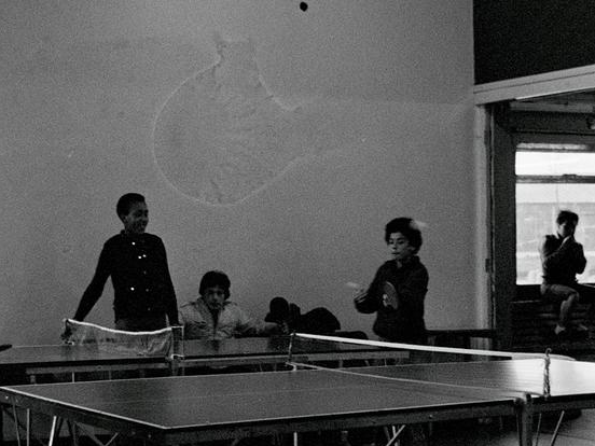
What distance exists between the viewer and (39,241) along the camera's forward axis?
9.09 metres

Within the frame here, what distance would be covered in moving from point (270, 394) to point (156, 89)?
16.7 feet

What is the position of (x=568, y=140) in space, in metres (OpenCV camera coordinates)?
(2.60, -0.79, 13.53)

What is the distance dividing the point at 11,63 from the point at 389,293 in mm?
3019

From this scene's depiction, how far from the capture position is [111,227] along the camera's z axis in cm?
934

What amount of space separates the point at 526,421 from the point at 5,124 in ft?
17.7

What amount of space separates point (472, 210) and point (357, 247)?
1053mm

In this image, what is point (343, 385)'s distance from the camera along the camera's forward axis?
5.03 m

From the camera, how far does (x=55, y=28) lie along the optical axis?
9184 mm

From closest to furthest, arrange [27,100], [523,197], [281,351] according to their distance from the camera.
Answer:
1. [281,351]
2. [27,100]
3. [523,197]

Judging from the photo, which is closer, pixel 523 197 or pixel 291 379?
pixel 291 379

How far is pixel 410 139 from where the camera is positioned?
1043cm

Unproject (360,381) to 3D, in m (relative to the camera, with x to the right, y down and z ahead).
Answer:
(0.23, 0.59, 5.16)

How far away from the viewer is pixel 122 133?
9.39m

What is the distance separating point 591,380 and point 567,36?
5.28 metres

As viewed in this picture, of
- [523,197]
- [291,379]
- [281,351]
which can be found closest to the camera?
[291,379]

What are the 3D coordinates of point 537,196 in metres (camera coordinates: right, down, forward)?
(2.32, -0.25, 13.62)

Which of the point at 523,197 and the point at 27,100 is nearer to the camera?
the point at 27,100

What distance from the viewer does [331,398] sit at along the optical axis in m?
4.56

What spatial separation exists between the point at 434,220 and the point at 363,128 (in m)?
0.92

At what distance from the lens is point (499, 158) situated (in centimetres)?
1069

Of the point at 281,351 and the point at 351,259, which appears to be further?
the point at 351,259

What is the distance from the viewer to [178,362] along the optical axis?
668 cm
